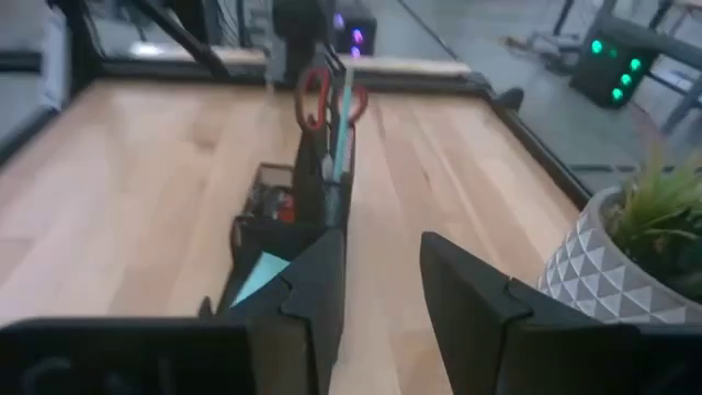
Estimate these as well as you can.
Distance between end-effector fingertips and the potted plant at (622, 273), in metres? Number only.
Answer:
0.205
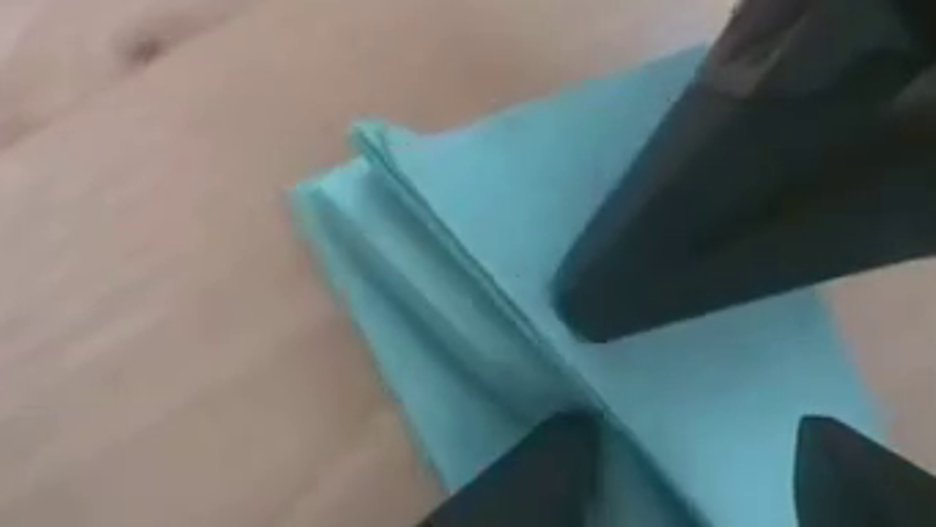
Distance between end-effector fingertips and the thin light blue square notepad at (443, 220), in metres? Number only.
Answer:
0.044
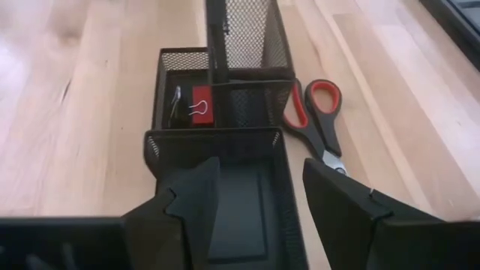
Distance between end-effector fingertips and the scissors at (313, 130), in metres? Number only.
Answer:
0.141
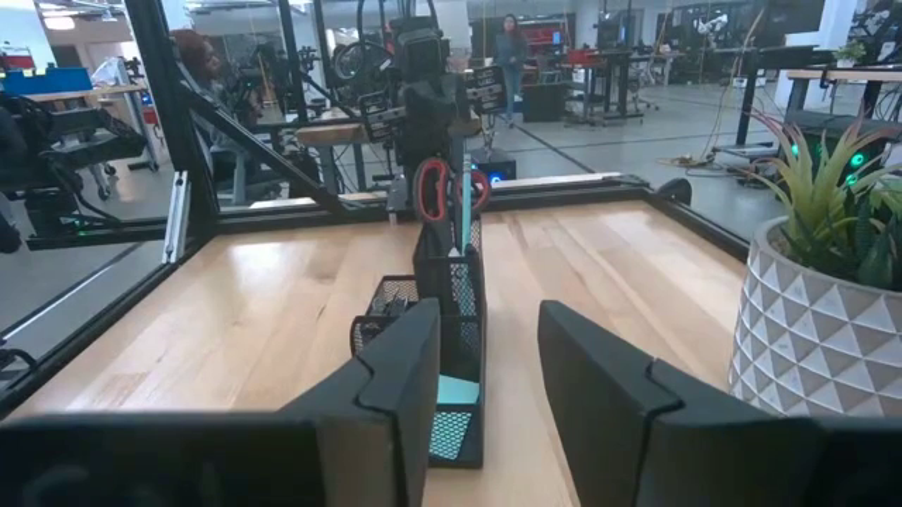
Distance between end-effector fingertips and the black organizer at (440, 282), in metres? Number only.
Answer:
0.242
